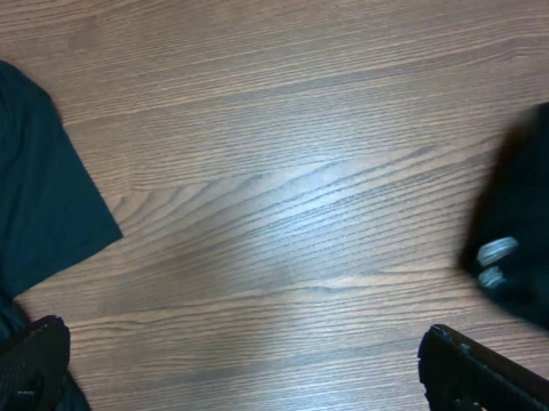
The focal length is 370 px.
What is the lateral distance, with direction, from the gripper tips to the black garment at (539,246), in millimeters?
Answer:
260 millimeters right.
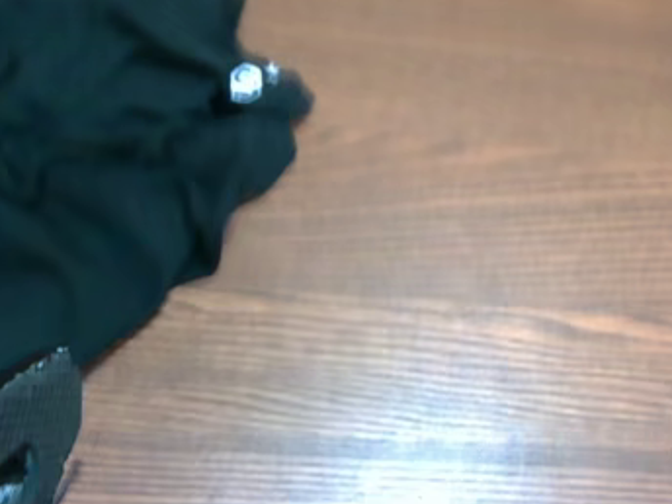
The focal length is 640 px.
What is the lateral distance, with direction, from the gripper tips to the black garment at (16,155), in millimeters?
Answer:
191 millimeters left.
